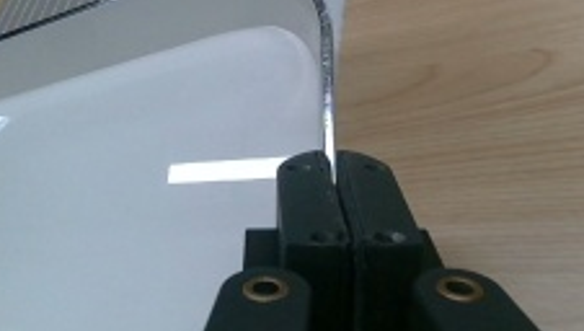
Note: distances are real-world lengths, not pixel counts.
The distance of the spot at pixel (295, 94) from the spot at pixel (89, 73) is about 80 mm.
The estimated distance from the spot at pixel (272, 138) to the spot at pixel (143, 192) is 44 mm.
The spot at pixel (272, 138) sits 161 mm from the camera.
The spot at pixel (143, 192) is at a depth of 170 mm.
